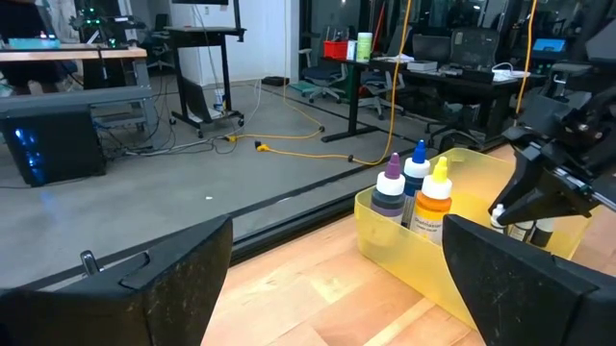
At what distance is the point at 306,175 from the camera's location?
2.359 m

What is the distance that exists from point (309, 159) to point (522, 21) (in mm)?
2414

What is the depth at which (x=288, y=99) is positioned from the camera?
13.861ft

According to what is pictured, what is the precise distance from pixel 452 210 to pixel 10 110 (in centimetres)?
266.8

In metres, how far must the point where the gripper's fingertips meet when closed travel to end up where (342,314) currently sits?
0.203

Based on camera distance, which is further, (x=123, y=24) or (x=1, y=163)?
(x=1, y=163)

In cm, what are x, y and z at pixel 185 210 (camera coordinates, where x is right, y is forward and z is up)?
(-77.4, 191.9, -21.4)

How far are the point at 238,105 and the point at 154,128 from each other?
51.83 inches

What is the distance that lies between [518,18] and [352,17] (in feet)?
5.518

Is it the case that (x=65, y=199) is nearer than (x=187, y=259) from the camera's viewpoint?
No

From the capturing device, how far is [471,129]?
3089 millimetres

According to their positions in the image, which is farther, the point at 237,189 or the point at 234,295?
the point at 237,189

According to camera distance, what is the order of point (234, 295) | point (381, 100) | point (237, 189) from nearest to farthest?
1. point (234, 295)
2. point (237, 189)
3. point (381, 100)

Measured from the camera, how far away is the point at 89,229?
68.74 inches

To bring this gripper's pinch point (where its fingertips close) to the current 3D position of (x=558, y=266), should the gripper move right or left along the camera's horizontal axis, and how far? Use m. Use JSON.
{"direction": "right", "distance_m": 0.044}

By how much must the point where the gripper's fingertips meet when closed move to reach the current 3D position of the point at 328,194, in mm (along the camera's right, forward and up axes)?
(111, 1994, -104)

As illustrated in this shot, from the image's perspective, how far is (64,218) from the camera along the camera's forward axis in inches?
71.74

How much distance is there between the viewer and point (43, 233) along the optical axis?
5.575 ft

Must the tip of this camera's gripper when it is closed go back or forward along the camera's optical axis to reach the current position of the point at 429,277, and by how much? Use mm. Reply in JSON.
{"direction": "forward", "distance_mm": 178}

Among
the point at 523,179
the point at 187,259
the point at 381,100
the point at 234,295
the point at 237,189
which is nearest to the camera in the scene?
the point at 187,259

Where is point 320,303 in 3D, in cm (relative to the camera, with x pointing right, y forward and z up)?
(1.0, 29.3, -12.0)

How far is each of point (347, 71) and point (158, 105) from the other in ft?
7.413

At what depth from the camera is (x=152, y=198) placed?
2050mm

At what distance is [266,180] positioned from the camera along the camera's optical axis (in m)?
2.290

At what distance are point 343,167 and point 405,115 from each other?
1667mm

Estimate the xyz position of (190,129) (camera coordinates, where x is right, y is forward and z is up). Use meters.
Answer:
(-1.242, 3.202, 0.486)

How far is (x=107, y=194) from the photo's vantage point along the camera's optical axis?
2.074 meters
